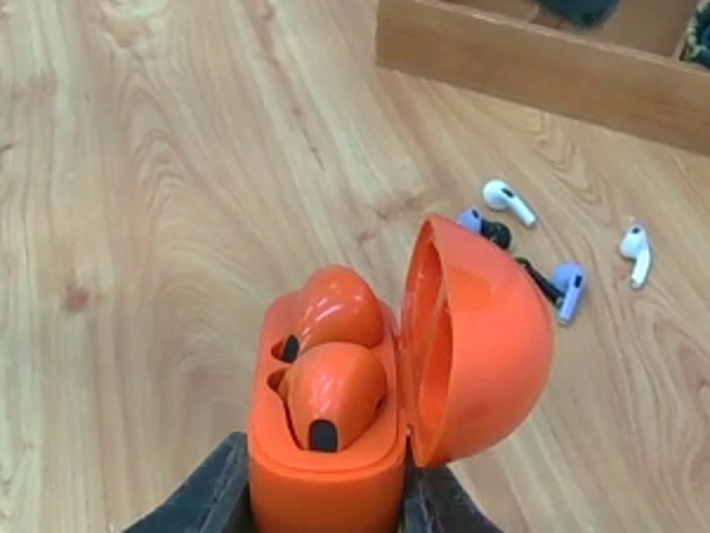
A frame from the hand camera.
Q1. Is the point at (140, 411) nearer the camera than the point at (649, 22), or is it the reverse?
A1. The point at (140, 411)

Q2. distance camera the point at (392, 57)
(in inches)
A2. Roughly 22.4 inches

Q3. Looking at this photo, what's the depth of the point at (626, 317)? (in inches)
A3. Roughly 16.7 inches

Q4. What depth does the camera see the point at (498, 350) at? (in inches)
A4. Roughly 4.2 inches

